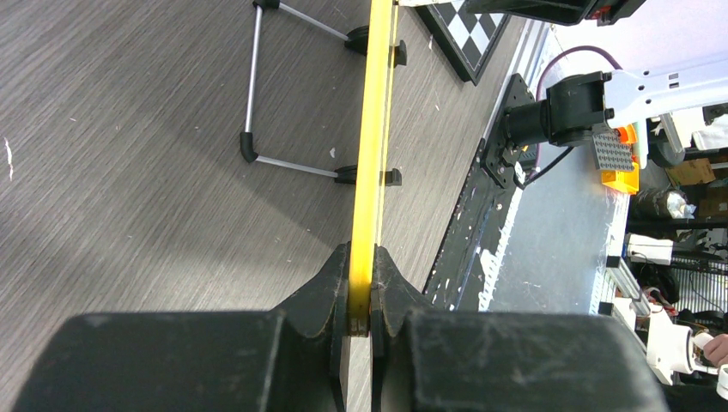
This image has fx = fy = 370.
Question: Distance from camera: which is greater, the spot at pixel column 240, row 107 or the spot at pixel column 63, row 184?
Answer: The spot at pixel column 240, row 107

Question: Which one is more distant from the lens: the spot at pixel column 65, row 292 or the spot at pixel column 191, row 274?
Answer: The spot at pixel column 191, row 274

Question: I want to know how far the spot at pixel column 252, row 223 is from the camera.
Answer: Approximately 32.0 centimetres

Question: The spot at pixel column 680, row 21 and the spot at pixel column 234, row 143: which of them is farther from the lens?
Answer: The spot at pixel column 680, row 21

